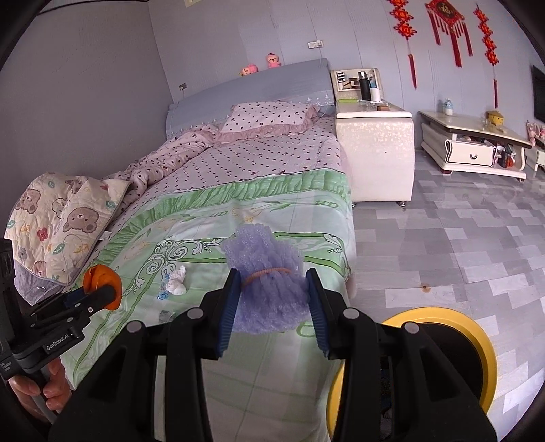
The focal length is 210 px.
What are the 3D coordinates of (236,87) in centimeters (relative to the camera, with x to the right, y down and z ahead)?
(-37.8, -138.3, 182.3)

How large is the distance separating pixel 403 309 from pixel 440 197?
0.982 meters

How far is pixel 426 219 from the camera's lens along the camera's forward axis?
1029mm

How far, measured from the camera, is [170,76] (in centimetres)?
206.3

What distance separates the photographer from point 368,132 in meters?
0.985

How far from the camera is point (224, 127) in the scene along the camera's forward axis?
5.337ft

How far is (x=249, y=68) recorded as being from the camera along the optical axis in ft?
5.951

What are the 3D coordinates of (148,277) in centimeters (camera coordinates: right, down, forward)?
(-36.2, 16.5, 51.1)

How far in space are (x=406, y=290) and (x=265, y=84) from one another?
6.598 ft

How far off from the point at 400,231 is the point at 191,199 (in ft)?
3.606

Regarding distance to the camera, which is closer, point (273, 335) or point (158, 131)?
point (273, 335)

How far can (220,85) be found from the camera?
193.2cm

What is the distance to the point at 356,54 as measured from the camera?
1.473 metres

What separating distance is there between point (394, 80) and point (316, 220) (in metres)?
2.075

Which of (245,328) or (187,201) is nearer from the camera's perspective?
(245,328)

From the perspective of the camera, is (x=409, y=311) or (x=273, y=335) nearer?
(x=409, y=311)

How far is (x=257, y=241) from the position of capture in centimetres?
13.7
